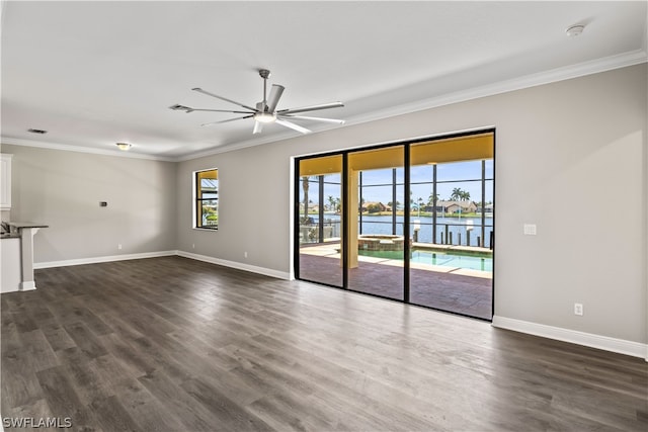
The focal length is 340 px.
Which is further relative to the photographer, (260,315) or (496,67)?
(260,315)

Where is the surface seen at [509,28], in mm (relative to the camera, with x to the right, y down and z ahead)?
(1428, -1440, 2584)

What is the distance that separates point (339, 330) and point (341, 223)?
2282 millimetres

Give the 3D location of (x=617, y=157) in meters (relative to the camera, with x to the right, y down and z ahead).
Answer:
(2.69, -0.54, 3.08)

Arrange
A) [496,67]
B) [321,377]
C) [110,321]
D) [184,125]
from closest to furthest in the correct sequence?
[321,377]
[496,67]
[110,321]
[184,125]

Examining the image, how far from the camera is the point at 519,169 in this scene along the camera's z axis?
363cm

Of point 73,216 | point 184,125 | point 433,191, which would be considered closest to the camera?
point 433,191

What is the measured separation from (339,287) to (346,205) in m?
1.35

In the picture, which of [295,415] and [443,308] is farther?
[443,308]

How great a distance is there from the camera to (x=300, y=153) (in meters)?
5.91

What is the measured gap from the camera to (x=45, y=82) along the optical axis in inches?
145

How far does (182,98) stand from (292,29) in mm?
2202

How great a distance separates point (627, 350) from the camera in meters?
3.04

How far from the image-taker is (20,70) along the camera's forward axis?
334cm

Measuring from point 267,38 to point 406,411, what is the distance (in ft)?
9.66

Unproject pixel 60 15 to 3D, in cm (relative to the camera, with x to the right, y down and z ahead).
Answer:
(-189, -144, 241)

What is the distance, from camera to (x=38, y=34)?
2.67 m

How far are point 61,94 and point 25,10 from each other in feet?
6.79

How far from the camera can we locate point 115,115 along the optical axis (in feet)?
16.4

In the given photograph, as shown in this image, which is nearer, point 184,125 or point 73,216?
point 184,125

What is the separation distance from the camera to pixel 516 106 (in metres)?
3.65

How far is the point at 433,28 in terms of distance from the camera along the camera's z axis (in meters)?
2.59

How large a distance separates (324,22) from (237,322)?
3174 mm
